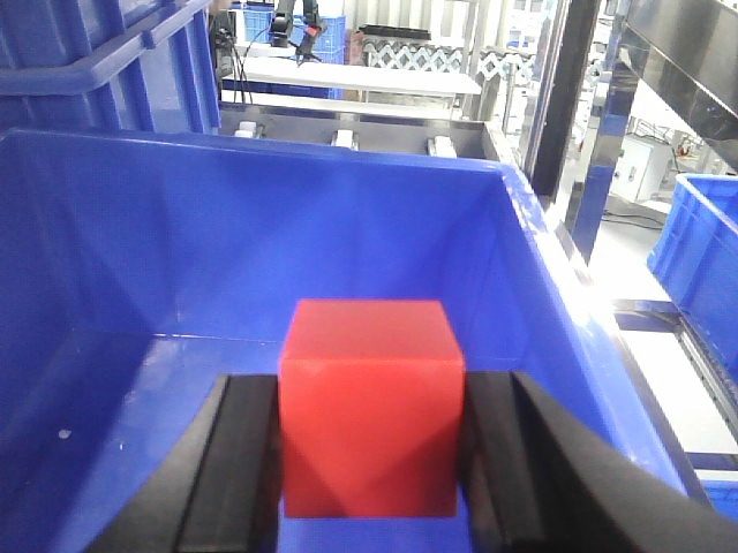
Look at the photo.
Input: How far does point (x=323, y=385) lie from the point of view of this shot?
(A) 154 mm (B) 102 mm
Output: B
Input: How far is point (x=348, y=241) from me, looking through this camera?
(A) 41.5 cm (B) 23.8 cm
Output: A
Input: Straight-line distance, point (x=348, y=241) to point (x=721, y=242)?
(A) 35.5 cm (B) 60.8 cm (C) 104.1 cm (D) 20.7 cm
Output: B
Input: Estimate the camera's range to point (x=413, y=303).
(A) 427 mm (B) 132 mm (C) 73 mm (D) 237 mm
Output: B
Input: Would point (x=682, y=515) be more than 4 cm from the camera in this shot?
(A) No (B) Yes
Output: B
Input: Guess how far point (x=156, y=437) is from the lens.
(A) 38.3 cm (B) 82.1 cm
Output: A
